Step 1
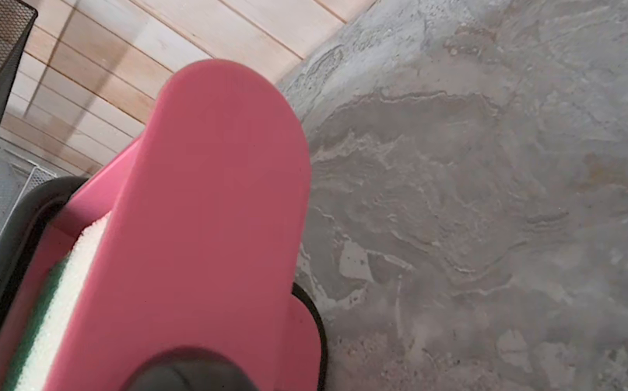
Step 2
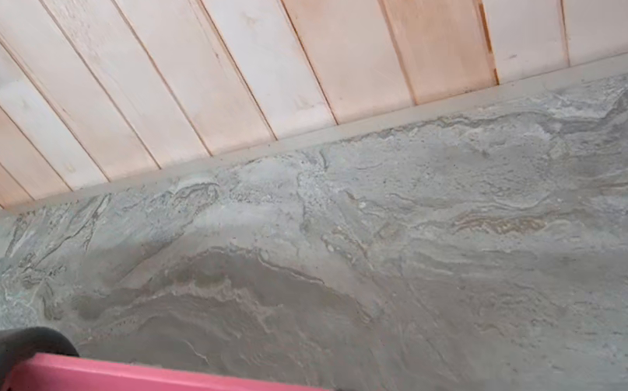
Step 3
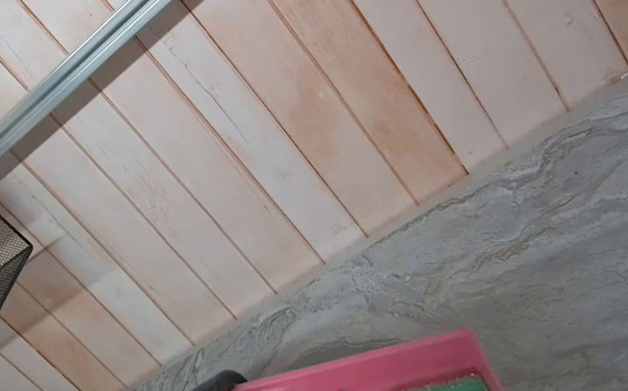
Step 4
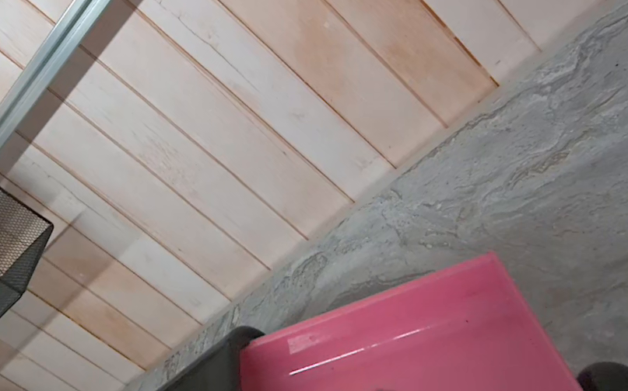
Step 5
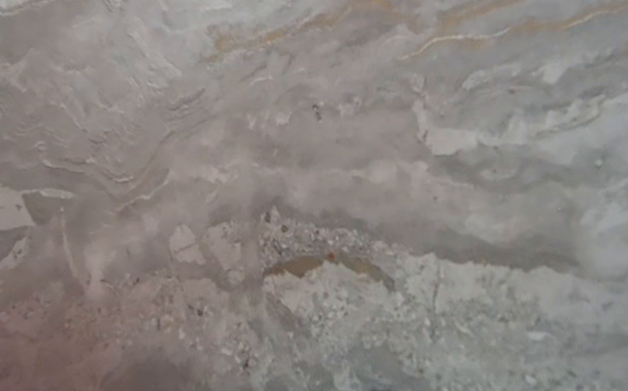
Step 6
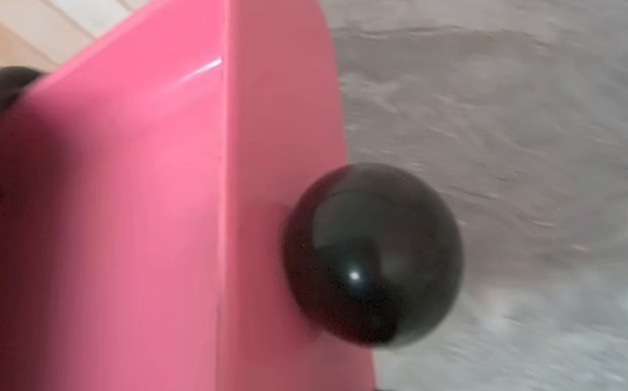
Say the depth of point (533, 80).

About 10.5 inches.

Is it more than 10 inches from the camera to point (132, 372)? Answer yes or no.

No.

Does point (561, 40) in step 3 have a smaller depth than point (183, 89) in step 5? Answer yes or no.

No.

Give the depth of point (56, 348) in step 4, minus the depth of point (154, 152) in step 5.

22.9 inches.

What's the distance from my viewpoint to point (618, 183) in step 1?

About 8.8 inches.

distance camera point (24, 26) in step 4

About 20.5 inches.

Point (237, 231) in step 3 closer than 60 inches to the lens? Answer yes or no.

Yes.

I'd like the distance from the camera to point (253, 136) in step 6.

About 4.1 inches.

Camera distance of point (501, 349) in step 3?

About 19.8 inches.

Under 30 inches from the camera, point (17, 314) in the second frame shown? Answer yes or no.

Yes.

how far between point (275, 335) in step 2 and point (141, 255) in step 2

About 6.9 inches.

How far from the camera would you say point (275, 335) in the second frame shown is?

About 15.5 inches.

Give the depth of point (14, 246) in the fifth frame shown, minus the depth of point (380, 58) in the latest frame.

-3.3 inches.

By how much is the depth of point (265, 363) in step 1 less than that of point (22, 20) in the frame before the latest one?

5.5 inches.

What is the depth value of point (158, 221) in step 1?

About 4.4 inches.

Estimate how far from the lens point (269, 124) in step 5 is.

About 7.0 inches.

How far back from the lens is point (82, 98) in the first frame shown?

About 28.1 inches.

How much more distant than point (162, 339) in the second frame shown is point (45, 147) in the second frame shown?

About 6.5 inches.

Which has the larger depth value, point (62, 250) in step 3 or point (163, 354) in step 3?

Point (163, 354) in step 3.

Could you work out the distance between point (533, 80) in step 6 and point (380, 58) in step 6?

About 3.3 inches.

